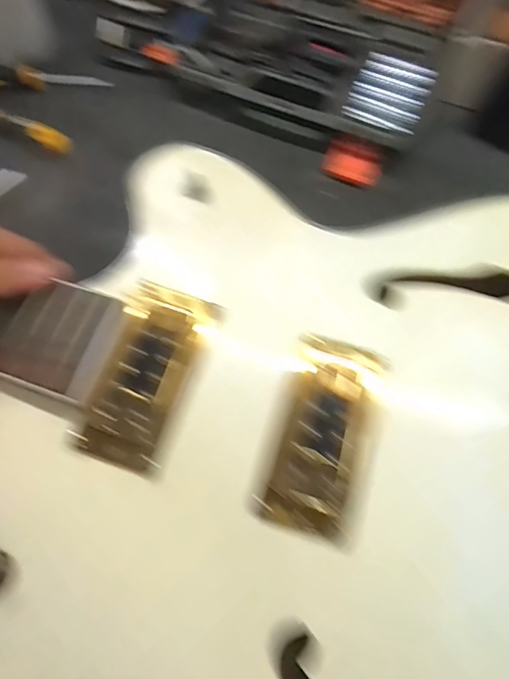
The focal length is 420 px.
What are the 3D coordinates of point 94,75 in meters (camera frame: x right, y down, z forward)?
(-0.164, -0.271, 0.434)

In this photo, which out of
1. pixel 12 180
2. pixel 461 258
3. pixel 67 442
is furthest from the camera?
pixel 12 180

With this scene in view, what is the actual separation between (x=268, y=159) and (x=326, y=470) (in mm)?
330

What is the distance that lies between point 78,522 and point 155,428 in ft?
0.189

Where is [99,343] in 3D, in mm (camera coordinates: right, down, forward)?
(-77, 2, 210)

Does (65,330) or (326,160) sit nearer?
(65,330)

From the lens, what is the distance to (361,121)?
399 mm

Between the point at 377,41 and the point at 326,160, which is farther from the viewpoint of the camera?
the point at 377,41

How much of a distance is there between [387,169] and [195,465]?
1.073 feet

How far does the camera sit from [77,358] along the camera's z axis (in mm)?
208

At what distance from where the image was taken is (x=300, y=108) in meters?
0.406

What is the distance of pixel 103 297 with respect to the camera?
8.61 inches

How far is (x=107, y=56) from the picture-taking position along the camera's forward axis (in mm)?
430

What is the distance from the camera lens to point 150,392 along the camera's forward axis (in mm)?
205

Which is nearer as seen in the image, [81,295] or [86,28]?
[81,295]

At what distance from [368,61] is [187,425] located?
0.423 meters

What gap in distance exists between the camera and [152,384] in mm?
207

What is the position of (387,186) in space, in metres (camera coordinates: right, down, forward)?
(0.123, -0.142, 0.392)

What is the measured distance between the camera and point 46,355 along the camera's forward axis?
0.206 m

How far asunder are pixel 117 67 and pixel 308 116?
20.5cm

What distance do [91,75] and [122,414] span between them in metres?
0.397

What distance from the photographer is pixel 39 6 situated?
16.13 inches

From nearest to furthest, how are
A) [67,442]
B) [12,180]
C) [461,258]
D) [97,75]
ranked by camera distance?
[67,442] → [461,258] → [12,180] → [97,75]
